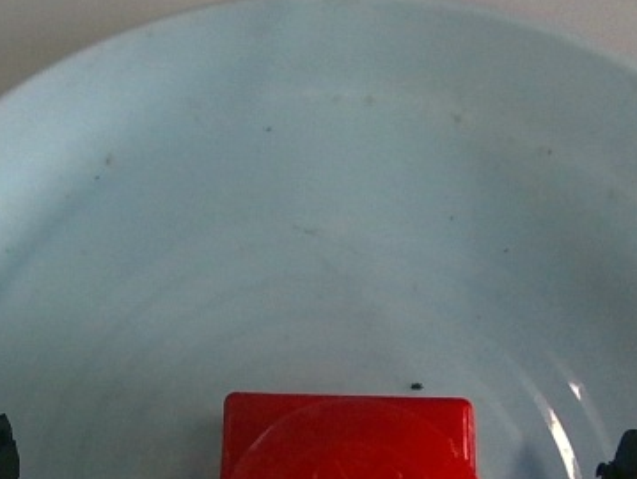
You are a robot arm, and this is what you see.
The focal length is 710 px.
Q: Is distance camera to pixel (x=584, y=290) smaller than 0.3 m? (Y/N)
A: Y
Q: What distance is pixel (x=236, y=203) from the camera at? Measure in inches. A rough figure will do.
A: 5 in
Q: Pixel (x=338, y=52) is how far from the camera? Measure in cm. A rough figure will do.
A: 14 cm
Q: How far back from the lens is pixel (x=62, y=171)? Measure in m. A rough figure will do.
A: 0.13 m
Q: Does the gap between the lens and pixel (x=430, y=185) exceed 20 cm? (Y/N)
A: N
